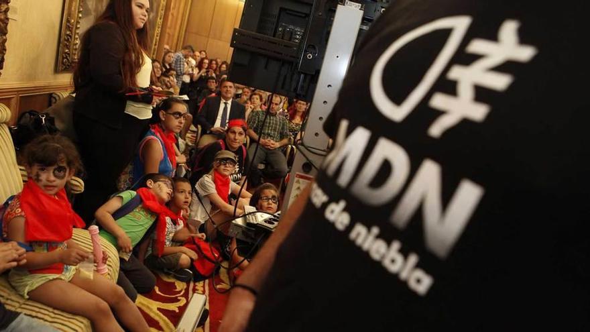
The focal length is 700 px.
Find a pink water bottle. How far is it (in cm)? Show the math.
Position in the image: (97, 249)
Opposite edges: (92, 225), (102, 273)
Size in the image = sqrt((102 - 92)**2 + (273 - 225)**2) = 49 px
Real size ~ 22.0 cm
Depth = focal length * real size / size in the image = 700 * 22.0 / 49 = 314.3 cm
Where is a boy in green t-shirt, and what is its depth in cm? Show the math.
Position in the image: (135, 230)
Opposite edges: (125, 292), (145, 175)
Size in the image = sqrt((145 - 125)**2 + (292 - 175)**2) = 119 px
Real size ~ 61.2 cm
Depth = focal length * real size / size in the image = 700 * 61.2 / 119 = 360.0 cm
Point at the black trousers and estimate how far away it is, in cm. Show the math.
Position in the image: (103, 157)
Opposite edges: (83, 218), (123, 115)
Size in the image = sqrt((123 - 83)**2 + (218 - 115)**2) = 110 px
Real size ~ 60.4 cm
Depth = focal length * real size / size in the image = 700 * 60.4 / 110 = 384.4 cm
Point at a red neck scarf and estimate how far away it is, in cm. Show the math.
Position in the image: (47, 220)
Opposite edges: (32, 179), (60, 273)
Size in the image = sqrt((60 - 32)**2 + (273 - 179)**2) = 98 px
Real size ~ 39.6 cm
Depth = focal length * real size / size in the image = 700 * 39.6 / 98 = 282.9 cm
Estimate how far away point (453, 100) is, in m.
1.543
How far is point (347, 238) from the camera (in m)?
1.584
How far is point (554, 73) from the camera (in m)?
1.500
